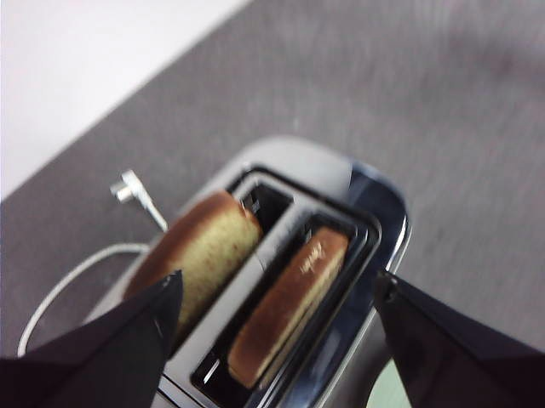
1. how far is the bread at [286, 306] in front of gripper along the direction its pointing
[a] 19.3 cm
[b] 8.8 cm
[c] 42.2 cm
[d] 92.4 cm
b
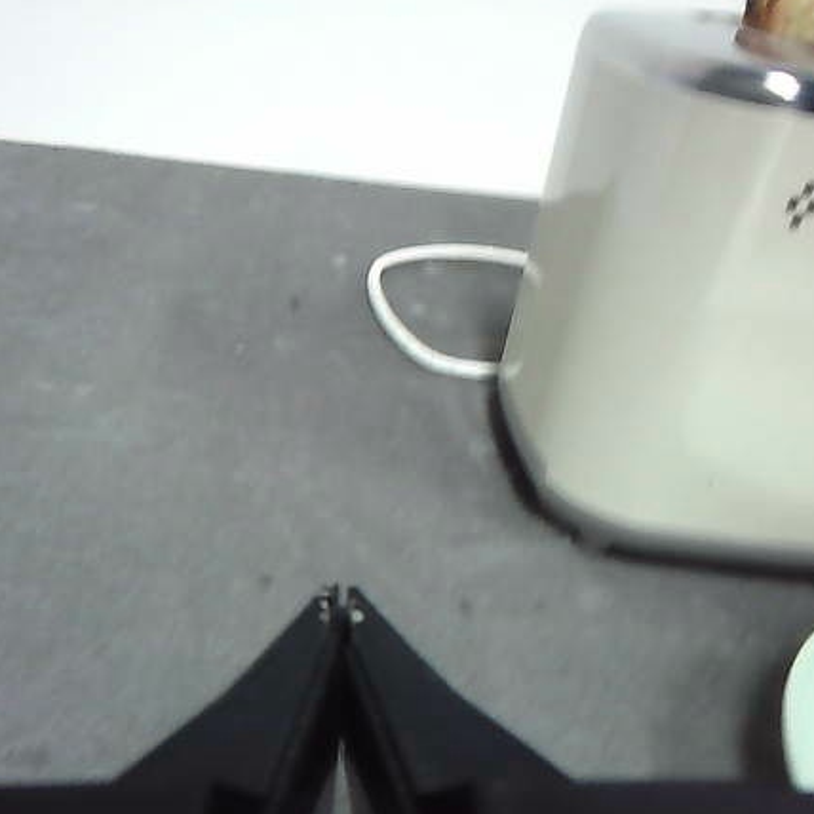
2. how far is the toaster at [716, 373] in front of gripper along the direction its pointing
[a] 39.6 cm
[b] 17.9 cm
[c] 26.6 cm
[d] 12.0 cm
b
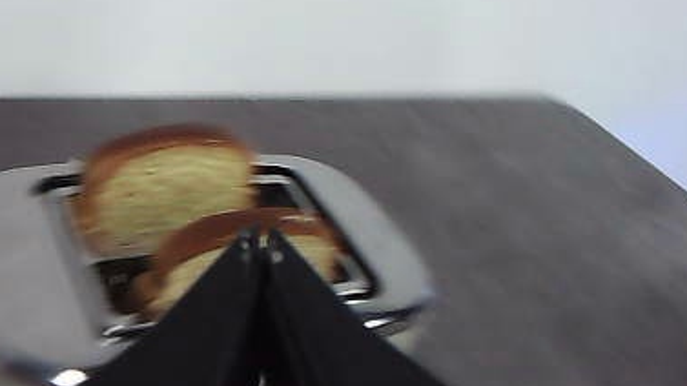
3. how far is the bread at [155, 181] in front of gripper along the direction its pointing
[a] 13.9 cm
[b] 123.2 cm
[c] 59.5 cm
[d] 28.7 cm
d
